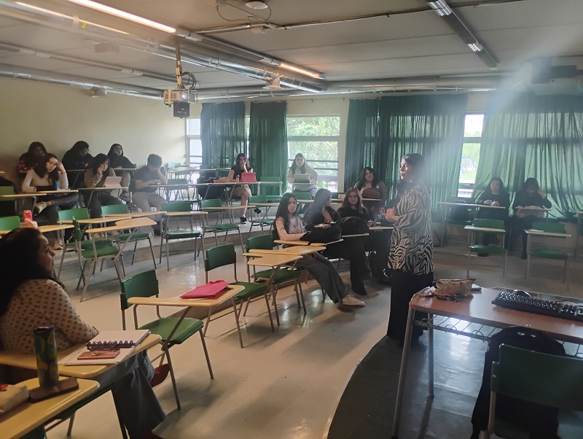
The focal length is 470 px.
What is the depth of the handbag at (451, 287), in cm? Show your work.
Opposite edges: (435, 287), (471, 288)
Actual span ≈ 20.8 cm
Apparent span = √((471 - 435)² + (288 - 287)²) = 36 px
Depth = focal length · actual span / apparent span = 470 · 20.8 / 36 = 271.6 cm
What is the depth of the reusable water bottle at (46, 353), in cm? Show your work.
Opposite edges: (43, 326), (49, 387)
Actual span ≈ 24.7 cm
Apparent span = √((49 - 43)² + (387 - 326)²) = 61 px
Depth = focal length · actual span / apparent span = 470 · 24.7 / 61 = 190.3 cm
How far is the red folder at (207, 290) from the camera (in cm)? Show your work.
Opposite edges: (180, 295), (228, 286)
Actual span ≈ 34.9 cm
Apparent span = √((228 - 180)² + (295 - 286)²) = 49 px
Depth = focal length · actual span / apparent span = 470 · 34.9 / 49 = 334.8 cm
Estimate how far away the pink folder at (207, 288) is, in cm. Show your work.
Opposite edges: (180, 295), (227, 287)
Actual span ≈ 34.8 cm
Apparent span = √((227 - 180)² + (295 - 287)²) = 48 px
Depth = focal length · actual span / apparent span = 470 · 34.8 / 48 = 340.7 cm
